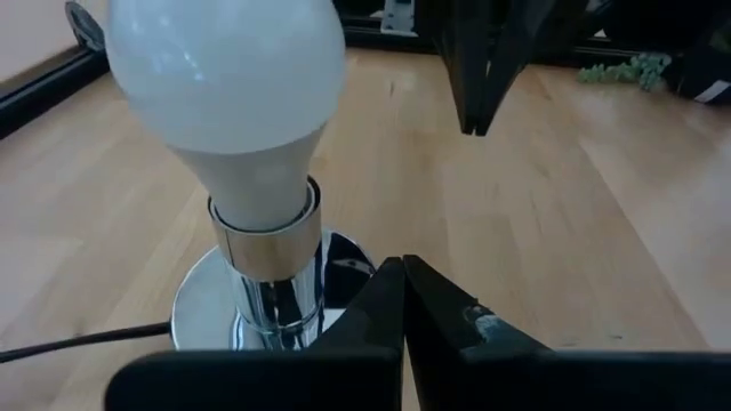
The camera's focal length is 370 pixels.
The spot at pixel 23,344 lies at roughly 0.167 m from the camera.
The distance from the camera to the spot at pixel 481,327 is 0.065 m.
The camera sees the spot at pixel 37,371 at a depth of 0.159 m.
Of the spot at pixel 417,177 and the spot at pixel 564,55, nearest the camera position is the spot at pixel 417,177.
The distance of the spot at pixel 564,55 from the spot at pixel 37,371 is about 0.540 m.
The z-distance from the camera to the spot at pixel 696,171 is 0.302 m.
From the viewpoint of this photo, the spot at pixel 419,131 is 0.321 m away.
